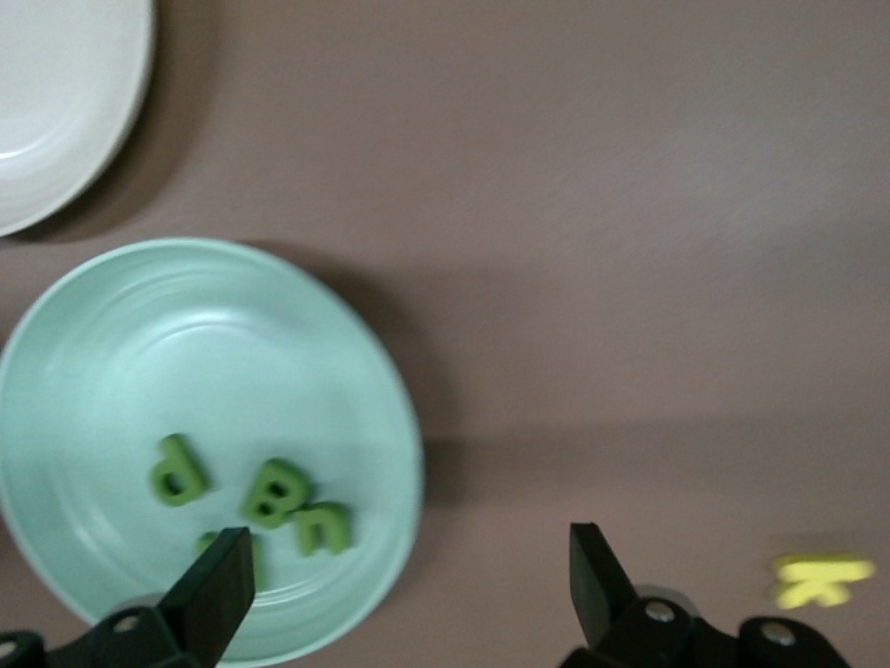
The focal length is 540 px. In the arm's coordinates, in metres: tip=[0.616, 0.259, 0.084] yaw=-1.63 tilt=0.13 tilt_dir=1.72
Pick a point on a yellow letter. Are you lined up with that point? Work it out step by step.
Yellow letter: pixel (821, 576)
Spot straight below the gripper: (446, 438)
Offset right in the image ~ 0.166 m
Offset up in the image ~ -0.056 m
Image right, in the arm's axes = (cos(yaw), sin(yaw)) = (cos(-1.63), sin(-1.63)) = (-0.059, -0.998)
Image up, in the arm's axes = (-sin(yaw), cos(yaw)) = (0.998, -0.059)
Move = offset right * image right + offset up * image up = 0.166 * (-0.059, -0.998) + (-0.056) * (0.998, -0.059) = (-0.066, -0.162) m
Target = tip + move = (0.616, 0.259) + (-0.066, -0.162) = (0.550, 0.097) m
Length of the move = sqrt((-0.066)**2 + (-0.162)**2) = 0.175 m
Lined up (within 0.02 m)? 0.175 >= 0.02, so no
